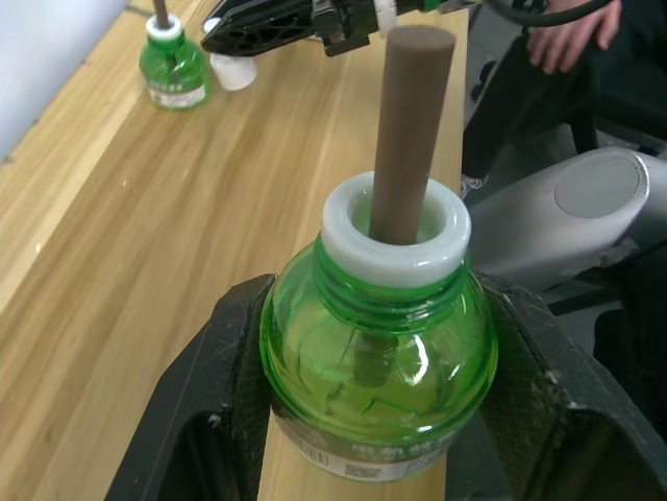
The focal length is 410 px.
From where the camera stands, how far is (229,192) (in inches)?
10.39

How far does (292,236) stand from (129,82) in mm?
173

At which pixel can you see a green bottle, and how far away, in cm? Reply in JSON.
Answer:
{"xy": [377, 377], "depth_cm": 6.6}

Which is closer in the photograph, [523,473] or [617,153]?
[523,473]

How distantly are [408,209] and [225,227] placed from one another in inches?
8.05

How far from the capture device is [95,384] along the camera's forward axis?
19.9cm

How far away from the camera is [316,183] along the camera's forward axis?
0.904 feet

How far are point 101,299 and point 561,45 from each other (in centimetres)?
72.8

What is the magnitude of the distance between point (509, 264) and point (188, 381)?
0.31 m

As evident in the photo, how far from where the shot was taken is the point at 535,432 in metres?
0.06

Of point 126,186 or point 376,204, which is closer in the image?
point 376,204

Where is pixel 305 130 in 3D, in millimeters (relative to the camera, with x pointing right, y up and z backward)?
(-17, 84, -297)

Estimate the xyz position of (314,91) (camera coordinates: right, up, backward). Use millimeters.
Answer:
(-12, 121, -319)

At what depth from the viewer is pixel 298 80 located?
32.3cm

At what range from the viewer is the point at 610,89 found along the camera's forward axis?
2.692ft

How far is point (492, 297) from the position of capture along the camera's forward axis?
0.255ft

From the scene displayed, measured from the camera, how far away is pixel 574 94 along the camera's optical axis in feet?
2.73

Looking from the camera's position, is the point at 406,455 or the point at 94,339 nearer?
the point at 406,455
